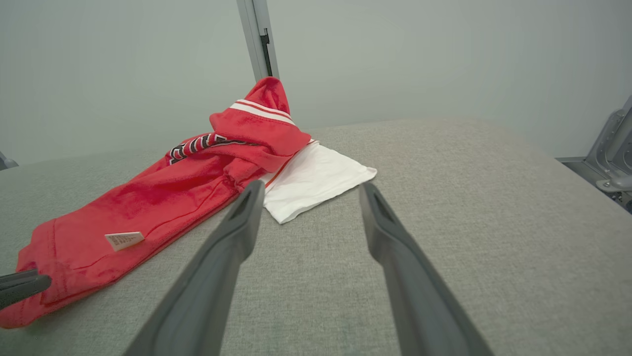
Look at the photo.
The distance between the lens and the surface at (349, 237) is 8.6 inches.
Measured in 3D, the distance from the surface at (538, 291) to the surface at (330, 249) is 6.2 inches.
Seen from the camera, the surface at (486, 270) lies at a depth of 7.3 inches.
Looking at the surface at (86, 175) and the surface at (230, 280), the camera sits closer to the surface at (230, 280).
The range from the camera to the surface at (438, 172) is 11.2 inches.
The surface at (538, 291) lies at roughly 6.6 inches from the camera.
